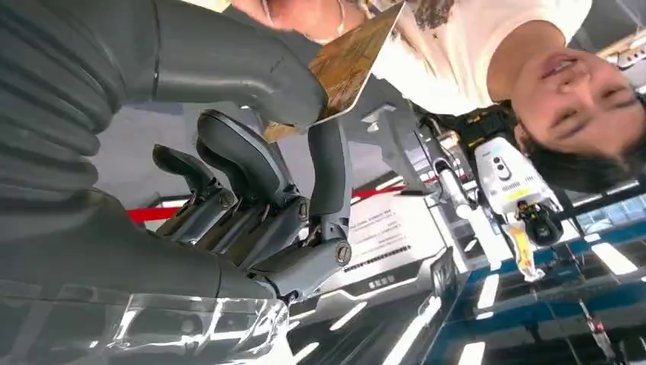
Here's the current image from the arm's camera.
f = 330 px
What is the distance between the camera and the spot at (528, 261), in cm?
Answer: 145.6 cm
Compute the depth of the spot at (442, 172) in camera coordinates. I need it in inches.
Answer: 69.8 in
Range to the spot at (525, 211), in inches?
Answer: 61.0 in
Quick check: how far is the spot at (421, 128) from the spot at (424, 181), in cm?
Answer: 133.8 cm
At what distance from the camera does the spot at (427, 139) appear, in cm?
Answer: 188.2 cm
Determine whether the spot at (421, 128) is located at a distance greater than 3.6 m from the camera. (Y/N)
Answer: N
